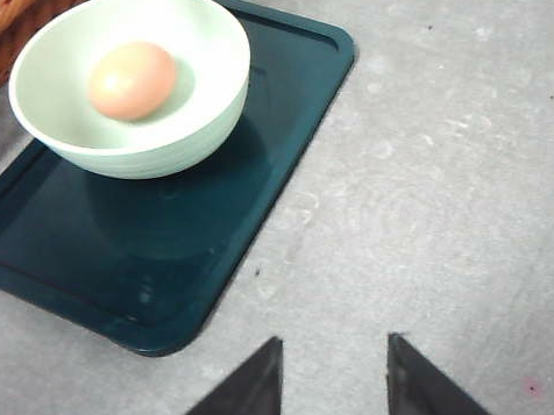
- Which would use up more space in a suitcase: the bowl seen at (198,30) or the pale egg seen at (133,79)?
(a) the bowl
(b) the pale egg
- (a) the bowl
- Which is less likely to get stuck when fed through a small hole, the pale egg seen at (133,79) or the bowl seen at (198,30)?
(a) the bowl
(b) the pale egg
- (b) the pale egg
